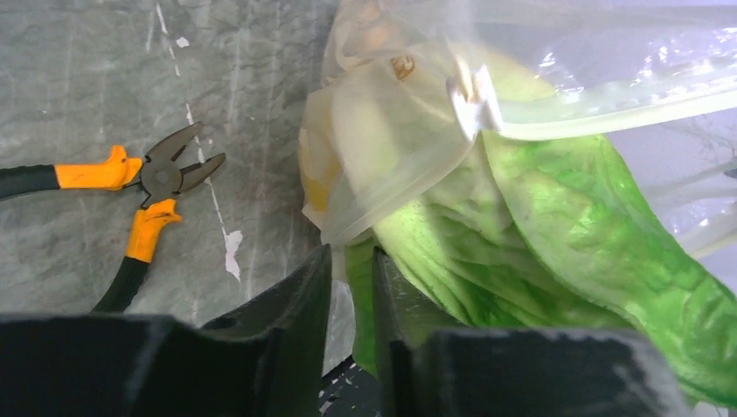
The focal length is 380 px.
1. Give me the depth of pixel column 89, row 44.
roughly 192 mm
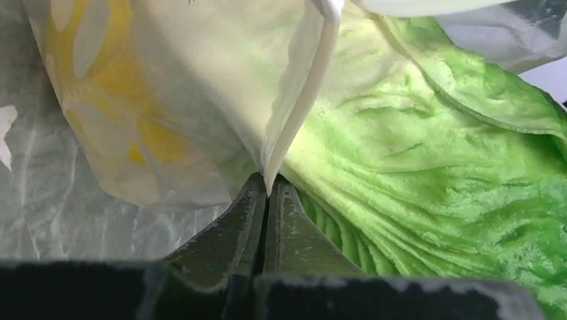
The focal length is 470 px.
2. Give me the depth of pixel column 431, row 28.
roughly 138 mm
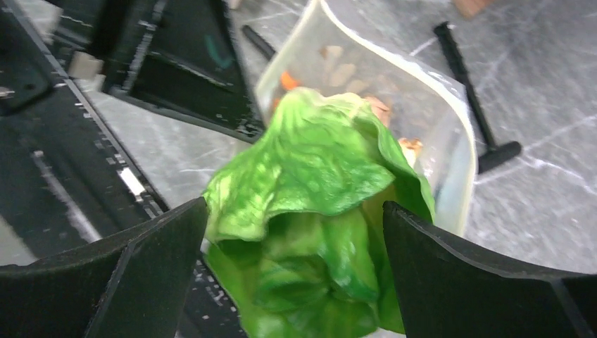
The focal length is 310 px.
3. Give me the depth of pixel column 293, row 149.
roughly 139 mm
